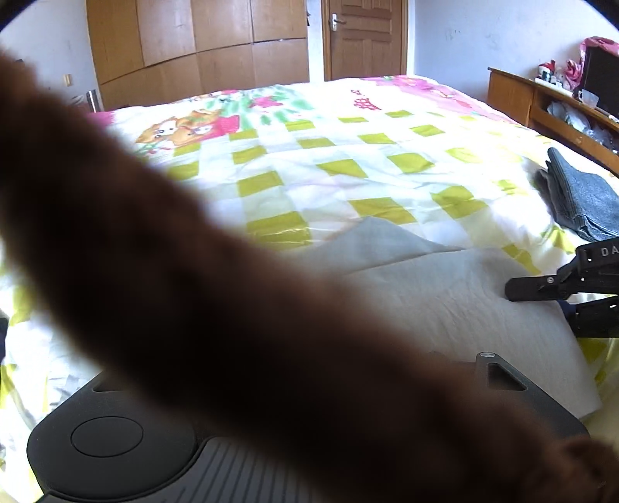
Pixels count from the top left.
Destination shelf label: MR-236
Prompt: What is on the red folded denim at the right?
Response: The folded denim is blue, not red.

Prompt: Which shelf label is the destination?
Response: The destination shelf label is MR-236.

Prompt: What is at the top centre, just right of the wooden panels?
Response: It is a brown wooden door with a metal handle.

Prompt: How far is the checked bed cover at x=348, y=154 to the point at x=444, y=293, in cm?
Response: 29.8 centimetres

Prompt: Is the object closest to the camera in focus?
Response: No, the dark brown object crossing the foreground is very blurry.

